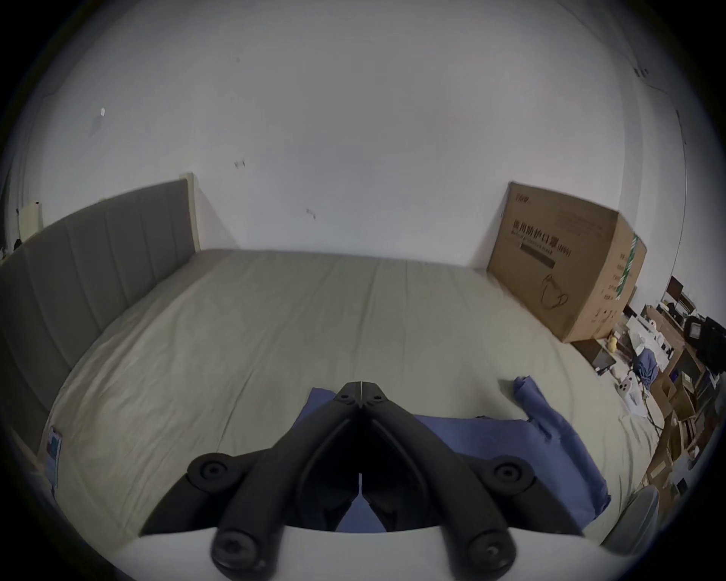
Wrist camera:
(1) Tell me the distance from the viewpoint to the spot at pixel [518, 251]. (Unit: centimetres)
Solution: 80.7 centimetres.
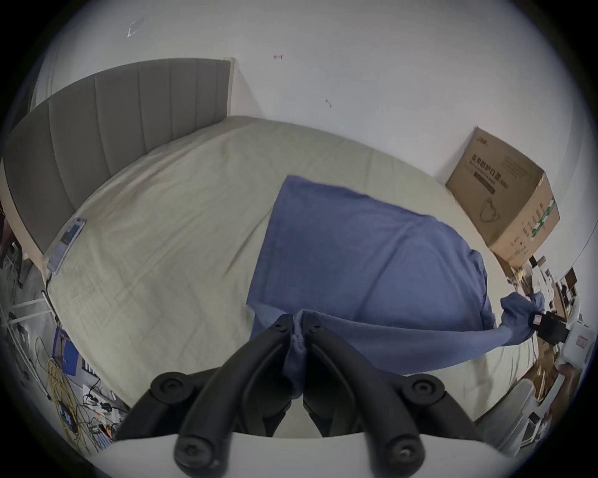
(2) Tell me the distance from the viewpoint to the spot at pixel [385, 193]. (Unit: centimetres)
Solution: 49.3 centimetres.
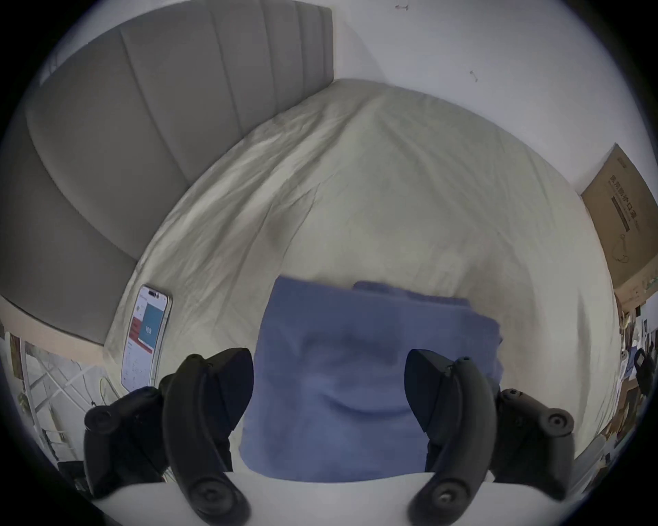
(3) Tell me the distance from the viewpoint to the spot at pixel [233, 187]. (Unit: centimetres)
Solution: 26.9 centimetres.
